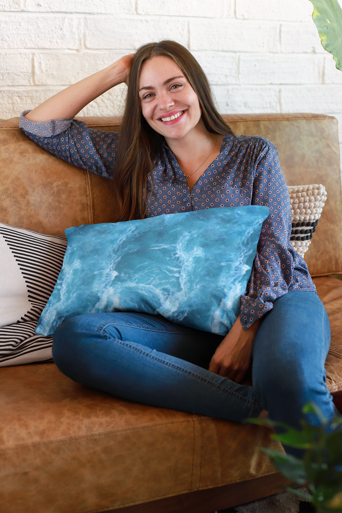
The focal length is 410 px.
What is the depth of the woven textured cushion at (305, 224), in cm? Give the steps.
Edges: (300, 185), (303, 257)
Actual span: about 22.8 cm
Span in pixels = sqrt((303 - 300)^2 + (257 - 185)^2) = 72 px
Distance from the camera = focal length * actual span / span in pixels = 410 * 22.8 / 72 = 129.8 cm
